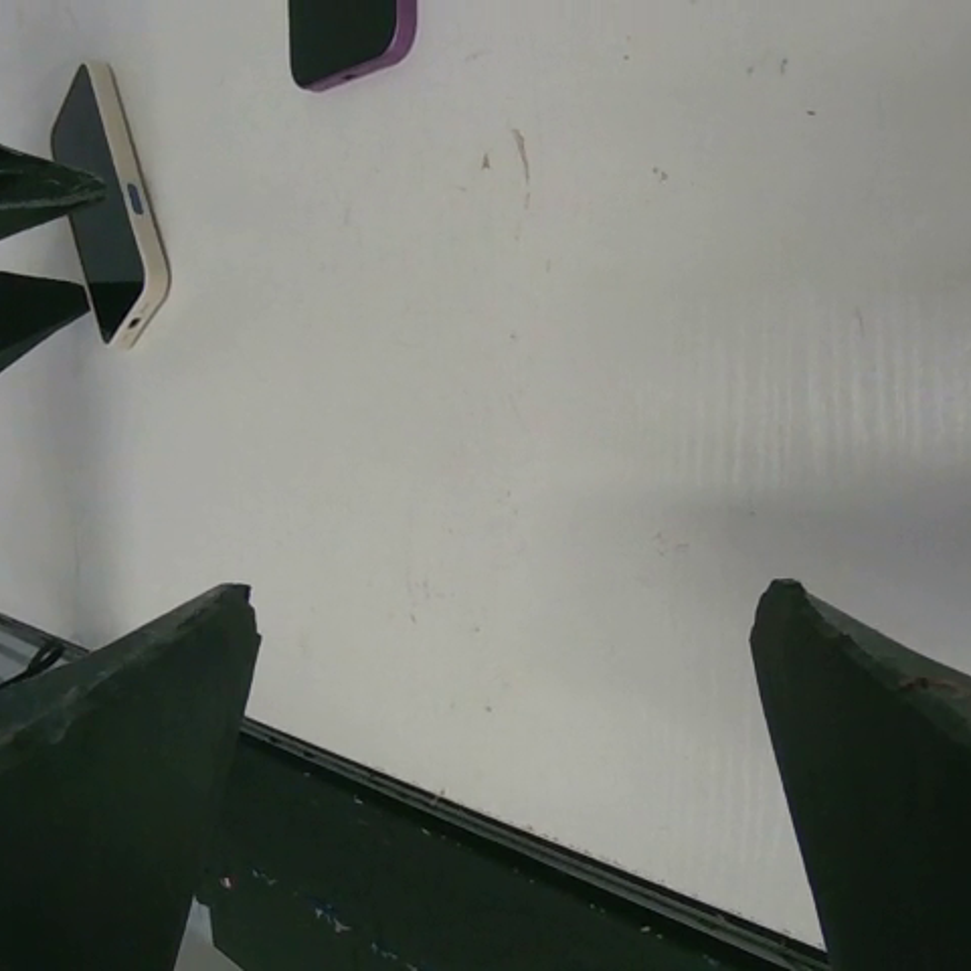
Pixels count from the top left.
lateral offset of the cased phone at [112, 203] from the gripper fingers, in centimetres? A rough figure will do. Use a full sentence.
The side-to-side move that centers the gripper on the cased phone at [112, 203] is 21 centimetres to the left.
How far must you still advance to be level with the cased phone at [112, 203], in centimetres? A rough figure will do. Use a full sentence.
Moving straight along its axis, the tool tip reaches the level of the cased phone at [112, 203] after 33 centimetres.
